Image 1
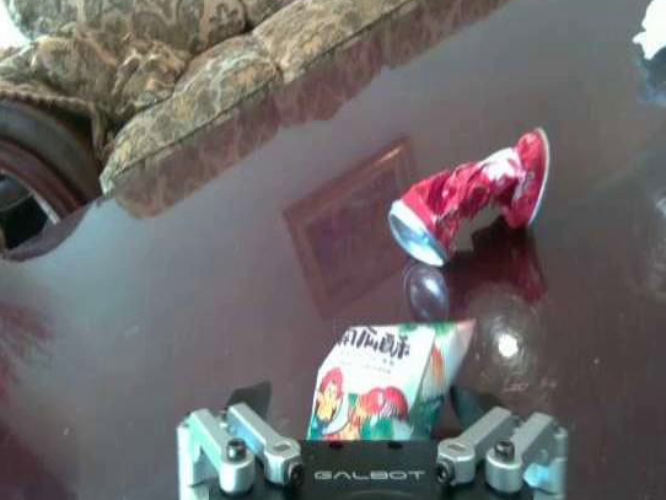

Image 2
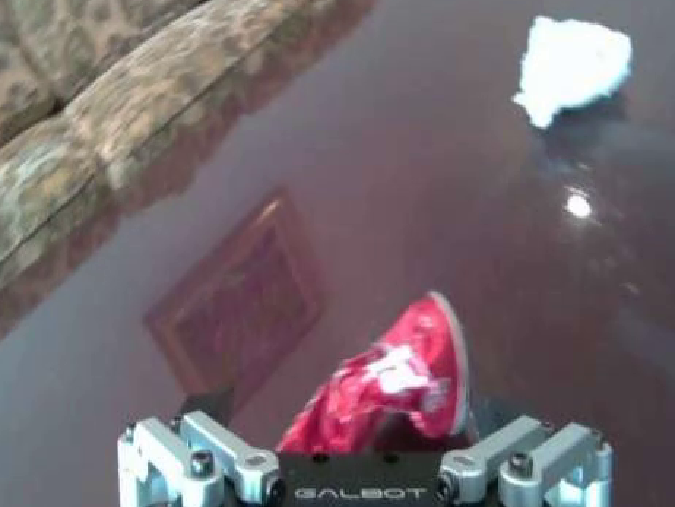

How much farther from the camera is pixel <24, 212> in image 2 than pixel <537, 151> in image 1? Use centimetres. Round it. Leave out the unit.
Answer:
62
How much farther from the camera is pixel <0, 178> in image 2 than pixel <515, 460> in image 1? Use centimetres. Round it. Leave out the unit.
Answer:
91
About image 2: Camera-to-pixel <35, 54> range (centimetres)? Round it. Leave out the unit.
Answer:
131
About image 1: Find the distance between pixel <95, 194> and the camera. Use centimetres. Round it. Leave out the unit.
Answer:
108
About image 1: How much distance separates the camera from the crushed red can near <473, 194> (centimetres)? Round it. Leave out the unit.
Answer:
28
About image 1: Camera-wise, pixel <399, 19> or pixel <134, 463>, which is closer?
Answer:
pixel <134, 463>
